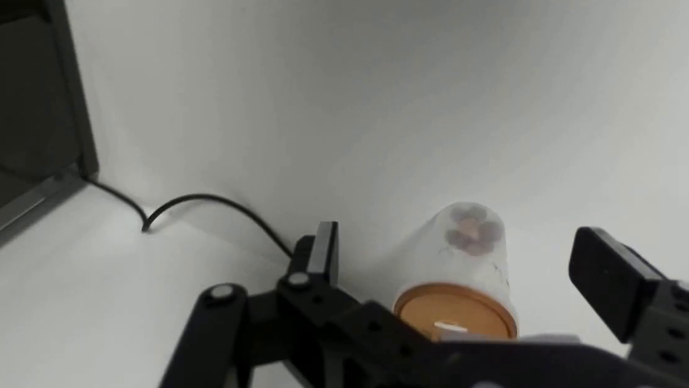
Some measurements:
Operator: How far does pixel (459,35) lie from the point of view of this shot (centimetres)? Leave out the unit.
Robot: 35.6
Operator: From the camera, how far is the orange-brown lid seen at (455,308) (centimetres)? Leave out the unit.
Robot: 35.4
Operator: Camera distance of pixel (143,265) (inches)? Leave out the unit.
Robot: 20.4
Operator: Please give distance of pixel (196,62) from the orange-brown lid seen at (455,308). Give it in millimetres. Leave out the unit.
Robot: 357
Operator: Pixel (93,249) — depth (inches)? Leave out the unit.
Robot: 20.4
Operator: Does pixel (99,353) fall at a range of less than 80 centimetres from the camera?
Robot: yes
